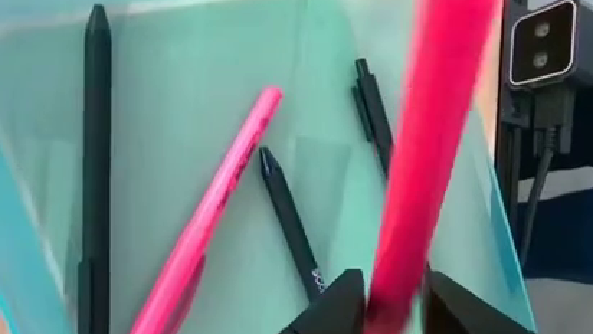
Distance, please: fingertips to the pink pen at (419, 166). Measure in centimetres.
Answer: It's 4.2 centimetres.
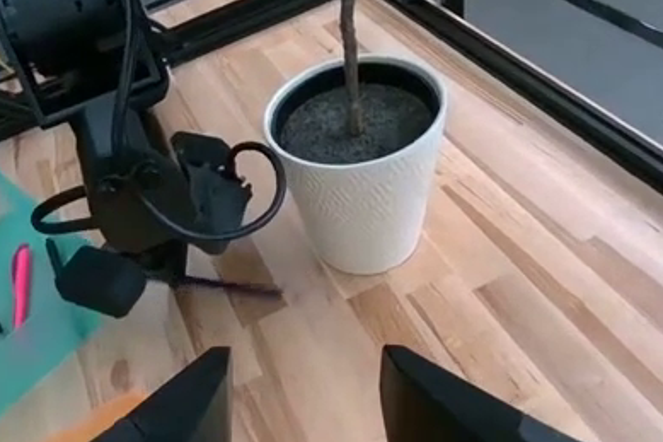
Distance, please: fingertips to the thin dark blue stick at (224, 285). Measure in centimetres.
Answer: It's 39.8 centimetres.
